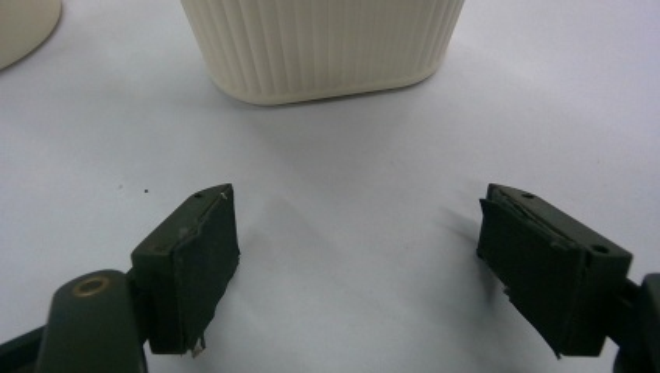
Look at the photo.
Point (x=371, y=288) and point (x=502, y=135): which is further from the camera?
A) point (x=371, y=288)
B) point (x=502, y=135)

B

How far away from the viewer does point (x=98, y=156) sit?
A) 9.1 in
B) 4.7 in

B

Which sits further from the lens, point (x=262, y=237) or point (x=167, y=117)?
A) point (x=167, y=117)
B) point (x=262, y=237)

A

